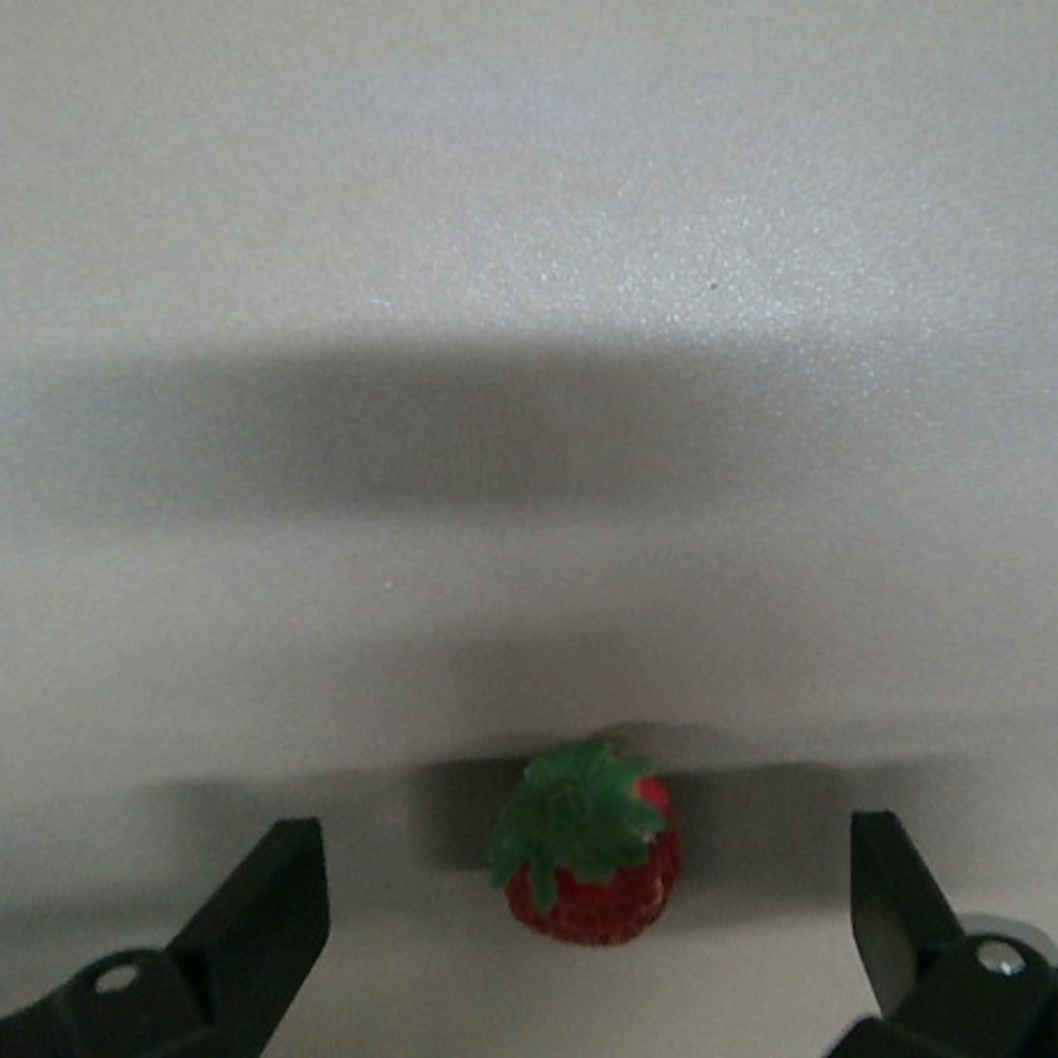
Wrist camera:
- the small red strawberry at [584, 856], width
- 3.1 centimetres
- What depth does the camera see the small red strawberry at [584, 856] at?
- 14.3 centimetres
